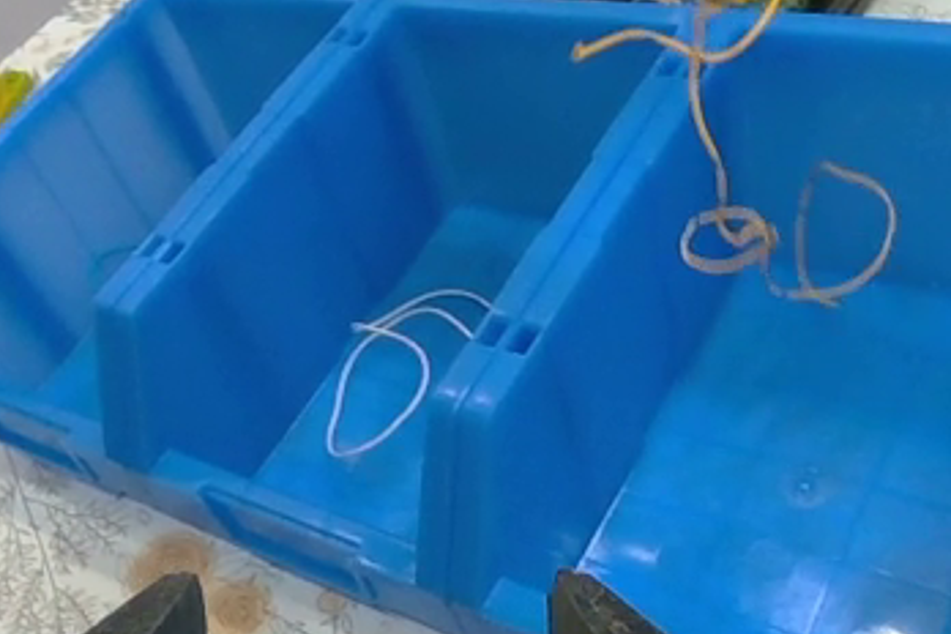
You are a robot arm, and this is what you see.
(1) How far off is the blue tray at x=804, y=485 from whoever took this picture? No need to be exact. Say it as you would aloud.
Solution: Thirty-nine centimetres
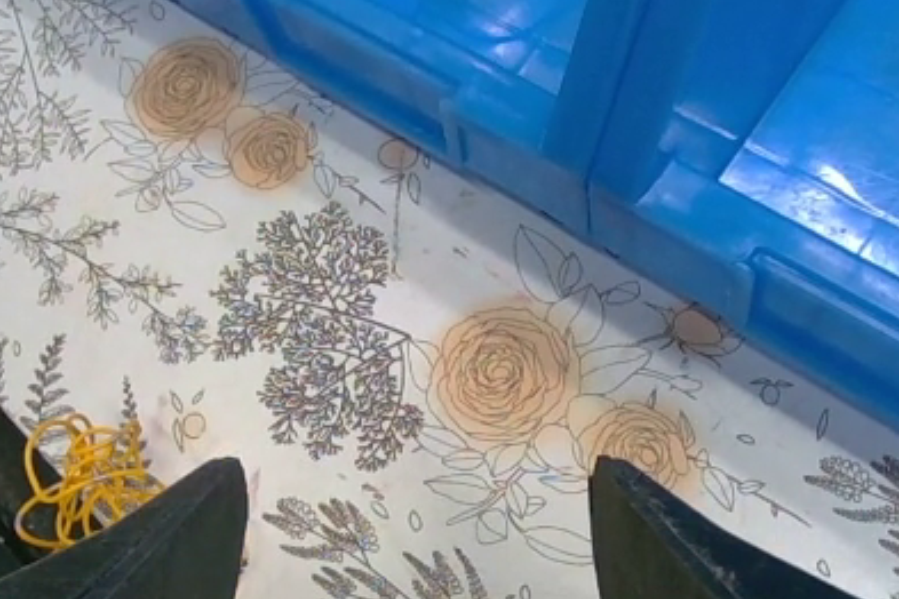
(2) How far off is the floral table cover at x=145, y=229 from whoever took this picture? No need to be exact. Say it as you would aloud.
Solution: Twenty-eight centimetres
